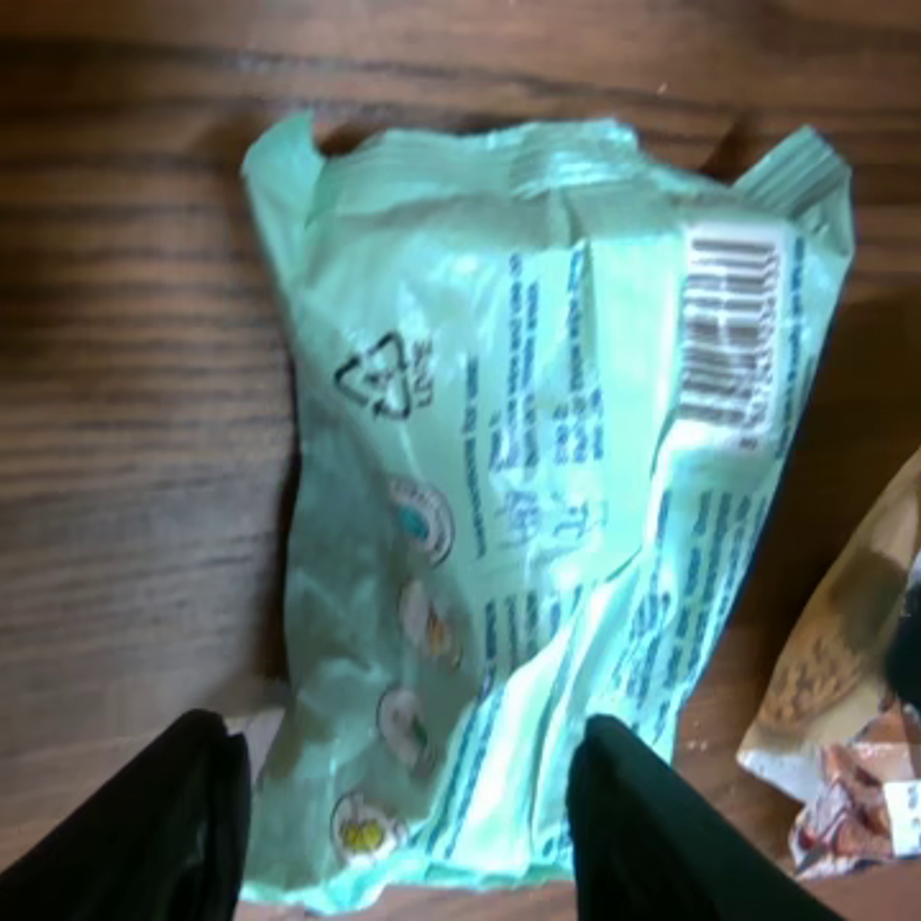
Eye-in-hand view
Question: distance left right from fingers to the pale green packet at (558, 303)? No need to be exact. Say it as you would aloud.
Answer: Right: two centimetres.

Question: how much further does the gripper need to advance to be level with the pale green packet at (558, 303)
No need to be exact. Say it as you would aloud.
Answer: Two centimetres.

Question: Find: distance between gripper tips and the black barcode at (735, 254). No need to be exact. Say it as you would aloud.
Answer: Seven centimetres.

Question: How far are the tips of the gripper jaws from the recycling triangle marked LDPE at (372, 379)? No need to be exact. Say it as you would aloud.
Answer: Four centimetres.

